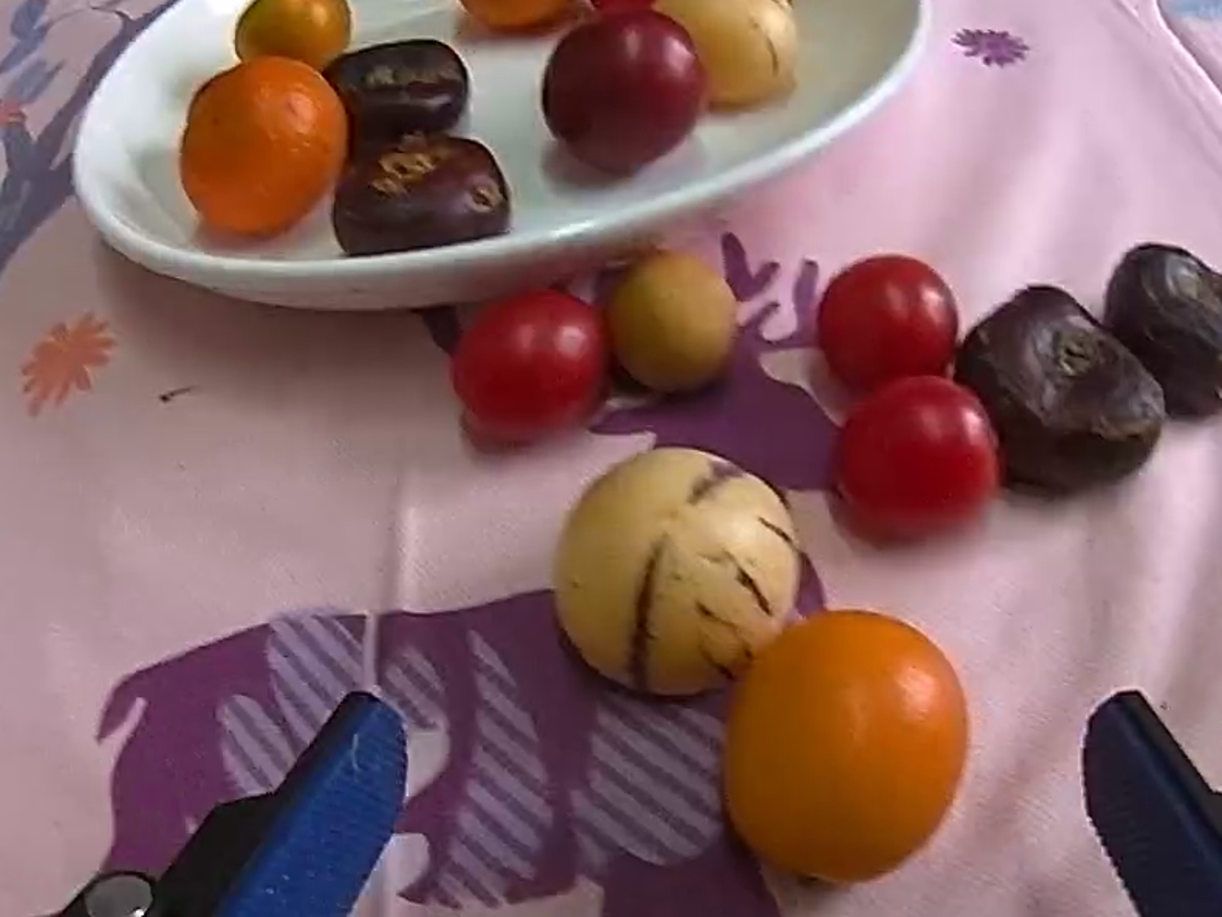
If the photo is cropped starting at the lower edge, would the yellow fruit at (673, 311) be removed before the tan fruit at (673, 555)?
Answer: no
Using only one horizontal arrow key, which one, right or left, walks a crosshair from the red tomato at (913, 458) onto the tan fruit at (673, 555)?
Answer: left
After turning the picture upside down, would the tan fruit at (673, 555) end up nearer the top edge than the yellow fruit at (673, 311)?
Answer: yes
Splitting the image with a vertical line between the yellow fruit at (673, 311) and the red tomato at (913, 458), is the red tomato at (913, 458) in the left or right part?
Answer: right
